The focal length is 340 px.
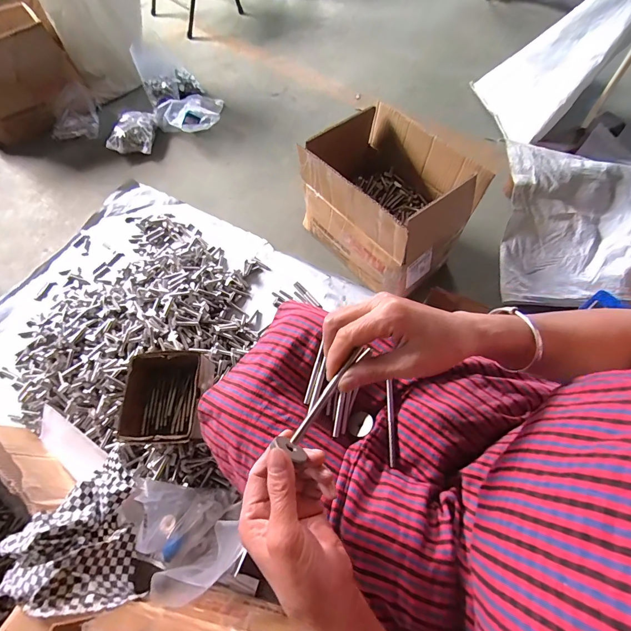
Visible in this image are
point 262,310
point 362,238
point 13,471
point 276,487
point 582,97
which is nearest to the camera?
point 276,487

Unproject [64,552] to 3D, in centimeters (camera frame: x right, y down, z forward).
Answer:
(-35.0, 33.0, 47.2)

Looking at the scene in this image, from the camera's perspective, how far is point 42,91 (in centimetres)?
113.4

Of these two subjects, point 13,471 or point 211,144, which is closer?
point 13,471

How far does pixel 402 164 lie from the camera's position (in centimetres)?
85.9

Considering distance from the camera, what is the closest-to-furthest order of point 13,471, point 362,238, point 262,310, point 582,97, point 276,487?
point 276,487
point 13,471
point 362,238
point 262,310
point 582,97

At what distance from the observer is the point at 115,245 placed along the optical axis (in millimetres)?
979

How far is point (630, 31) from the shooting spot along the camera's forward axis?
85.9 centimetres

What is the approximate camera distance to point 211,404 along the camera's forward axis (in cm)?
38.4

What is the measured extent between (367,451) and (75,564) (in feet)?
1.45

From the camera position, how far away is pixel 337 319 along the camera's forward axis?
10.78 inches

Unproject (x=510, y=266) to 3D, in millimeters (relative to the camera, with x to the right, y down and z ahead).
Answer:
(502, -125, 875)

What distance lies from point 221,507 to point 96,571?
0.20 meters

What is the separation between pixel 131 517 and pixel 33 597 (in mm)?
149

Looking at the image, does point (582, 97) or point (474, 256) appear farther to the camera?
point (582, 97)

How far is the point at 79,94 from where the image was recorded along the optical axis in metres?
1.21

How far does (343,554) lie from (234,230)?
2.882ft

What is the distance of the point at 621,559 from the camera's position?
0.526 feet

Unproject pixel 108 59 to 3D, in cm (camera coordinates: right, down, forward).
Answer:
(-74.5, -91.8, 121.8)

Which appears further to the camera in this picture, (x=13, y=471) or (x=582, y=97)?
(x=582, y=97)

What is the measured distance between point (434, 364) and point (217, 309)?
0.67 metres

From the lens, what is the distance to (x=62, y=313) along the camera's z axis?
80.7 cm

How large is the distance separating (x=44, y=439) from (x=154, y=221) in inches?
24.35
